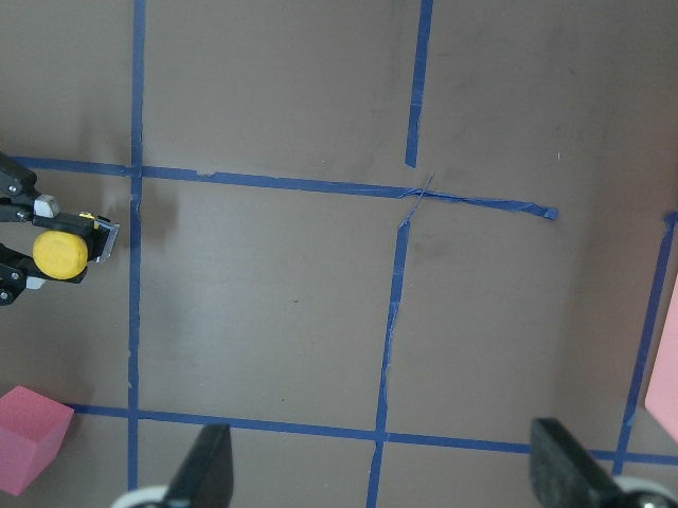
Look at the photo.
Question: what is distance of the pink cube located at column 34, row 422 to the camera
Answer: 44.6 centimeters

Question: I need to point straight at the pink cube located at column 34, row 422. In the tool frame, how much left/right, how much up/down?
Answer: Left: 29.4 centimeters; down: 12.4 centimeters

